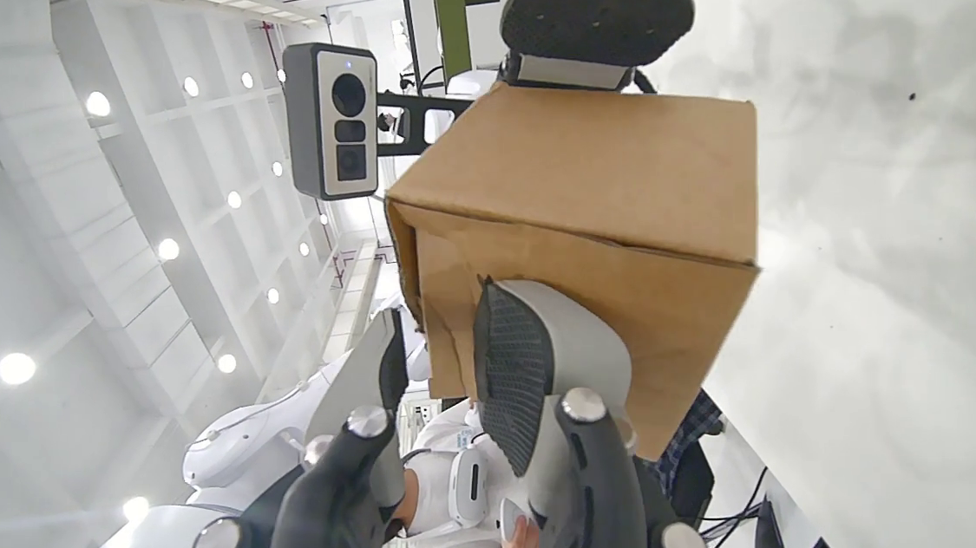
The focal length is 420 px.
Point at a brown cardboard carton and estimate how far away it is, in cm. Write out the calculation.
Position in the image: (619, 202)
Endpoints: (399, 258), (751, 283)
Apparent size = √((751 - 399)² + (283 - 258)²) = 353 px
Real size ≈ 9.2 cm
Distance from the camera = focal length × real size / apparent size = 420 × 9.2 / 353 = 10.9 cm
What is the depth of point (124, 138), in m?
3.917
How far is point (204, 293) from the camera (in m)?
4.490
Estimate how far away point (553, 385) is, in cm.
9.0
